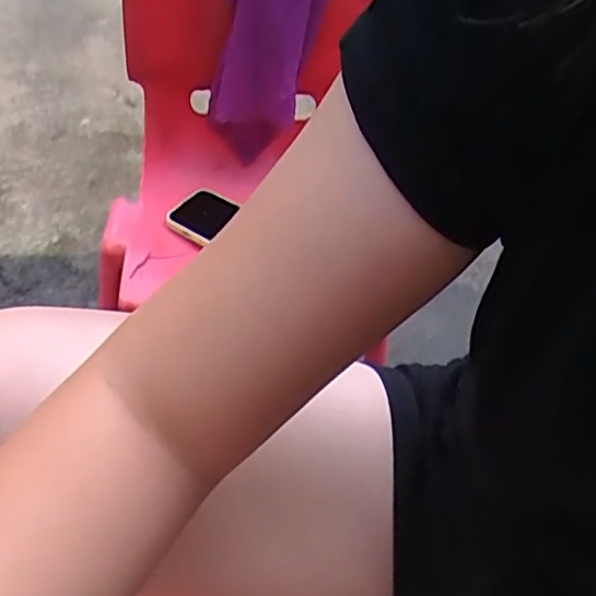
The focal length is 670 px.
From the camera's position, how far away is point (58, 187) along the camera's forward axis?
1118mm

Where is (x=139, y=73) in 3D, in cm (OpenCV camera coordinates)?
(-17.3, -24.4, 71.6)

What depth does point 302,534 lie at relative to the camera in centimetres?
42.6

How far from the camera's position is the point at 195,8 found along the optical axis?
0.719 metres

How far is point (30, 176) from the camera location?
111.9 cm

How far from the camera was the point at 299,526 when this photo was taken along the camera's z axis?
0.427m

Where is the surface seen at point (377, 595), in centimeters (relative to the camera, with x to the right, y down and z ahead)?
(5.1, 19.1, 44.7)

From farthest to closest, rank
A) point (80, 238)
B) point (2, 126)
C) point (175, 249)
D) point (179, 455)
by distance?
point (2, 126), point (80, 238), point (175, 249), point (179, 455)

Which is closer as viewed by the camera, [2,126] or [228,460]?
[228,460]

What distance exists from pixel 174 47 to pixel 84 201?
0.447 m

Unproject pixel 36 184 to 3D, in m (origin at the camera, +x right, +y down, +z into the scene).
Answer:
(-0.440, -0.191, 1.105)

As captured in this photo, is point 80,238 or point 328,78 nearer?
point 328,78

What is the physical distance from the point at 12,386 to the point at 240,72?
44.7 centimetres

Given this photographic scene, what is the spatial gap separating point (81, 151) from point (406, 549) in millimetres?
969

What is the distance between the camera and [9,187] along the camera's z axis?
110.0cm

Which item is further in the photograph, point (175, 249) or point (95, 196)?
point (95, 196)

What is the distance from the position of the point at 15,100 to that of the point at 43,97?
52mm

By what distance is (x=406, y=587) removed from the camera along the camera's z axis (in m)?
0.425

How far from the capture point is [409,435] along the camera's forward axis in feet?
1.542

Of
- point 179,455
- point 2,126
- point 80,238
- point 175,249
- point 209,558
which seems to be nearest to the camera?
point 179,455

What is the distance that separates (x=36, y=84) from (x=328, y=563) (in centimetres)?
118.4

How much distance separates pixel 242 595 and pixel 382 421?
0.465 feet

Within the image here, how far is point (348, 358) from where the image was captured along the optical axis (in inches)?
11.34
